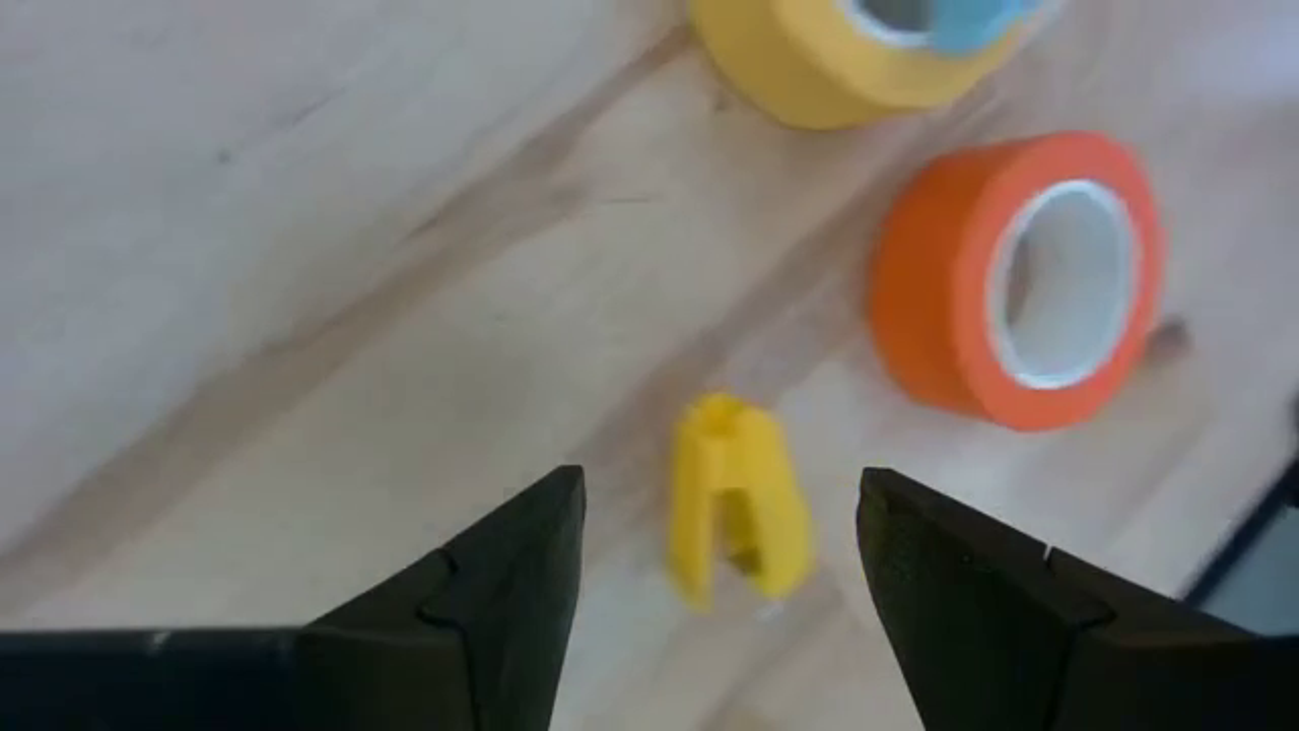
Looking at the picture, what's the actual width of the small yellow stapler remover @ (735, 498)? Approx. 2.5 centimeters.
What's the depth of the orange tape @ (1026, 275) in this frame? Approx. 15.5 centimeters.
How far would I have to move to get from the small yellow stapler remover @ (735, 498) to the orange tape @ (1026, 275) in a straight line? Approx. 9.3 centimeters.
Figure out the length of the small yellow stapler remover @ (735, 498). Approx. 3.6 centimeters.
